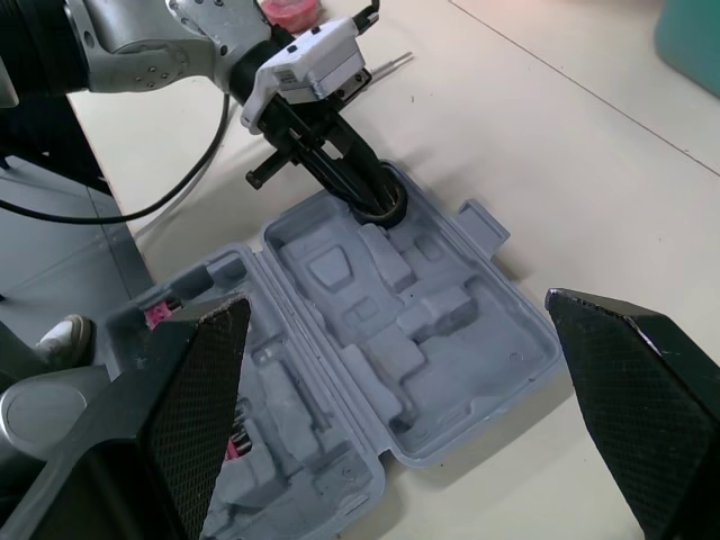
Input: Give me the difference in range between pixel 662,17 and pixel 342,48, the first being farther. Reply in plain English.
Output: Roughly 5.3 inches farther from the camera.
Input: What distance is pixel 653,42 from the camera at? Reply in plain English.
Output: Looks like 16.2 inches.
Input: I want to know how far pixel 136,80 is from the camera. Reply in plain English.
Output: Approximately 10.8 inches.
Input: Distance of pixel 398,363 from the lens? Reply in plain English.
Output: Somewhere near 11.0 inches.
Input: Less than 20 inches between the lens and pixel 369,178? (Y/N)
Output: Y
